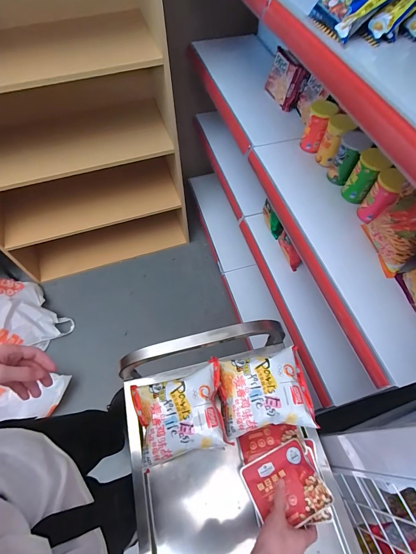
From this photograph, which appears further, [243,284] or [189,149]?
[189,149]

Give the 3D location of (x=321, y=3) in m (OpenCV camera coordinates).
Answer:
(0.185, -0.447, 0.473)

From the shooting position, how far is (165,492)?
48.43 inches

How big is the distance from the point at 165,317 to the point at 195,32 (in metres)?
1.284

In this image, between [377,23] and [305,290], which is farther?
[305,290]

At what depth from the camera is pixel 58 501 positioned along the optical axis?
36.5 cm

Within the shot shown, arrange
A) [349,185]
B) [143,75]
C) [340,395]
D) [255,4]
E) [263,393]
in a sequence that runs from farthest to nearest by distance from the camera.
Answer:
[143,75], [255,4], [340,395], [349,185], [263,393]

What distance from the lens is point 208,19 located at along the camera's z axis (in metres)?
1.057

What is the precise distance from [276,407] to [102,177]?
1.098m

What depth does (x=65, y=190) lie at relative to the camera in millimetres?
1186

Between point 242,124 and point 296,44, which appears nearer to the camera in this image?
point 296,44

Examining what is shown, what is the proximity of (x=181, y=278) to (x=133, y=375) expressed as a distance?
39.78 inches

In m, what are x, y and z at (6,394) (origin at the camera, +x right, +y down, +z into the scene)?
(-0.867, 0.505, 1.245)

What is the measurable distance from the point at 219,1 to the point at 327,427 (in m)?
1.327

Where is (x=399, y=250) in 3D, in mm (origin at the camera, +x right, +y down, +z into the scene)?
(380, -53, 574)

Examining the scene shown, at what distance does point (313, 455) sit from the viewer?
1.880ft

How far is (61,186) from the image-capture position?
1.162 meters

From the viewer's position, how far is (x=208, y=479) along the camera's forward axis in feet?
4.011

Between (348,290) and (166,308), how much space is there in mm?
1128

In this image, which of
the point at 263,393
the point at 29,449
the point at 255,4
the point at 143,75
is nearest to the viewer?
the point at 29,449

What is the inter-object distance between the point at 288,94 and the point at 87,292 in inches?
53.60

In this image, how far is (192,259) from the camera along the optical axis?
171.4cm

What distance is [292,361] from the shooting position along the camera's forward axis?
0.582 m
